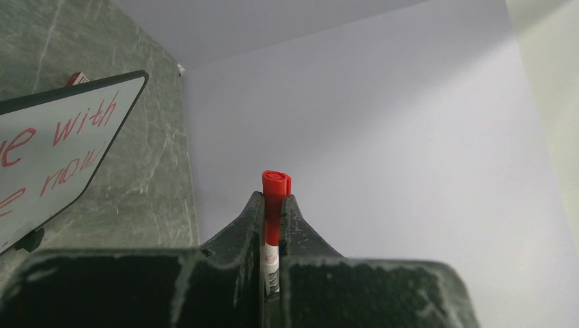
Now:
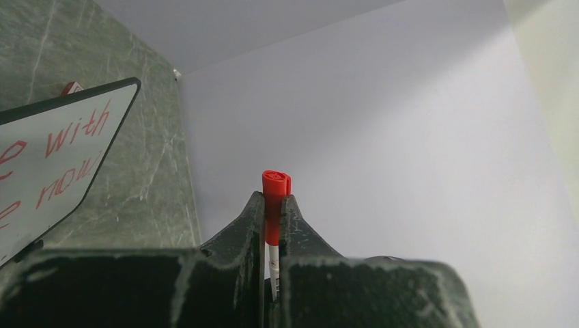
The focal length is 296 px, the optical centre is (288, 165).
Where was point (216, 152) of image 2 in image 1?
[217, 148]
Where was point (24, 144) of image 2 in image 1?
[34, 132]
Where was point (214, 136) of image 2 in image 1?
[216, 132]
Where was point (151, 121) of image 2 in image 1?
[154, 115]
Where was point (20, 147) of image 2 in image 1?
[29, 135]
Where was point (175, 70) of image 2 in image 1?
[179, 65]
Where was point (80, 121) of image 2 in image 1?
[88, 112]
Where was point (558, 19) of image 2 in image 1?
[561, 31]
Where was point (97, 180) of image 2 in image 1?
[99, 171]
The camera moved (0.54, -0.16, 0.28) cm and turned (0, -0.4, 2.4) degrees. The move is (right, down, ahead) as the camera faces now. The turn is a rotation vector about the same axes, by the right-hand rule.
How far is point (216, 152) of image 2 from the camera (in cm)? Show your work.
Match in image 1: (217, 148)
Lens distortion: small
Without the rotation = (217, 148) rotated by (0, 0.4, -2.4) degrees = (219, 151)
Parallax in x = 219 − 216 = 3 px, too small to triangulate
Depth by eye ≈ 81.2 cm
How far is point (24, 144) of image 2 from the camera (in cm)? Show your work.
Match in image 1: (34, 132)
Lens distortion: small
Without the rotation = (34, 132) rotated by (0, 0.4, -2.4) degrees = (36, 143)
Parallax in x = 36 − 24 = 12 px
Pixels from centre = 36 − 288 = -252 px
Depth = (focal length × move right − pixels from centre × move ahead) ÷ parallax = (296 × 0.54 − (-252) × 0.28) ÷ 12 = (159.84 − (-70.56)) ÷ 12 = 230.4 ÷ 12 = 19.2 cm
